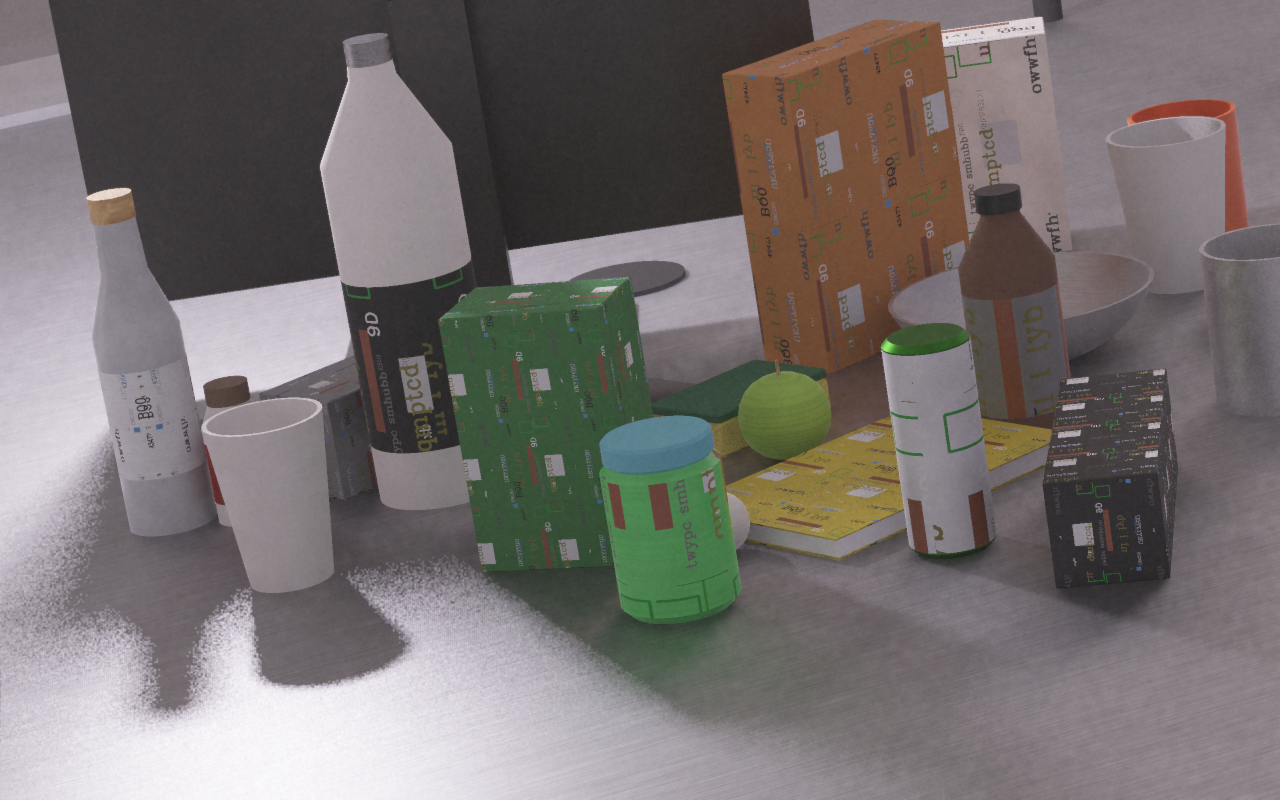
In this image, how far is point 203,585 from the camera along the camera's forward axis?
2451mm

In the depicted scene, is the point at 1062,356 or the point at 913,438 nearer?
the point at 913,438

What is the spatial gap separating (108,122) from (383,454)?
17.88 inches

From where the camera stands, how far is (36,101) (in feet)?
13.49

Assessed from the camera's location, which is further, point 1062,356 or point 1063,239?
point 1063,239

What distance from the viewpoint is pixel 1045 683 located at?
2.06 metres

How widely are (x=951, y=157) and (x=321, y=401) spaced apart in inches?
20.07

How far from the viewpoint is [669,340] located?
284.2 centimetres

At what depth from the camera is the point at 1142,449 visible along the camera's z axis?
87.09 inches

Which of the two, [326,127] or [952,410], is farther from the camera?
[326,127]

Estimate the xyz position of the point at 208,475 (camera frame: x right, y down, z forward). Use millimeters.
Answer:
(-292, 51, 2584)

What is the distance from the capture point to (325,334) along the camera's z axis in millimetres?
3016

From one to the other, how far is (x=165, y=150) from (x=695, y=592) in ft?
2.59

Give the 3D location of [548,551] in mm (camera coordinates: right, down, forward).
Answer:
(-57, 94, 2370)

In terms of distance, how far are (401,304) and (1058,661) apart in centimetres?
59.4

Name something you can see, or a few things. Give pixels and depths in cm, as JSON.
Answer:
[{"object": "cup", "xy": [275, 490], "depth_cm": 238.5}, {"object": "bottle", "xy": [146, 381], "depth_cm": 253.7}]

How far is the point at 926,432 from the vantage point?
225.2cm

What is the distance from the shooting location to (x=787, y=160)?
2654 millimetres
